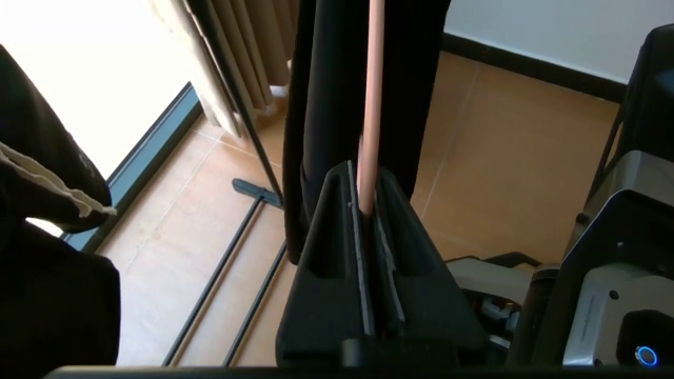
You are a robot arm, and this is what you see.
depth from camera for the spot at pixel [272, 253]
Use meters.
It's 1.186 meters away.
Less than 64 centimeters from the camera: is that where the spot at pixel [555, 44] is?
No
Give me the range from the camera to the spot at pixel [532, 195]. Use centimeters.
It's roughly 120.6 centimeters from the lens.
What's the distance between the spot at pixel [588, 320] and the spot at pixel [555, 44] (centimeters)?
About 135.2 centimeters.
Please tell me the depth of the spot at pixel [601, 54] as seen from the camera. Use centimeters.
The camera is 123.4 centimeters from the spot at pixel [601, 54].
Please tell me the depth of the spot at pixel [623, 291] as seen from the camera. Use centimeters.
The spot at pixel [623, 291] sits about 30.3 centimeters away.
